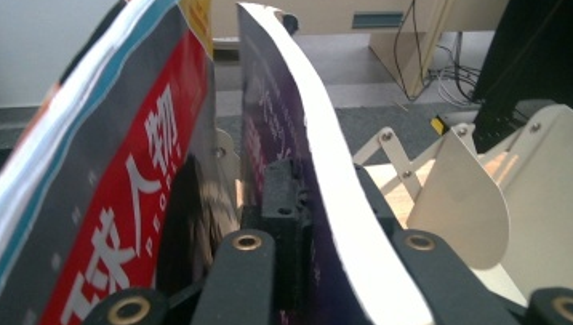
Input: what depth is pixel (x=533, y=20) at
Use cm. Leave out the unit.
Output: 123.8
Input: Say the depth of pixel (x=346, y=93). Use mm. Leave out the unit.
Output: 1791
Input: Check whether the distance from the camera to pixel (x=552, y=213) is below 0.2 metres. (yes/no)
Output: no
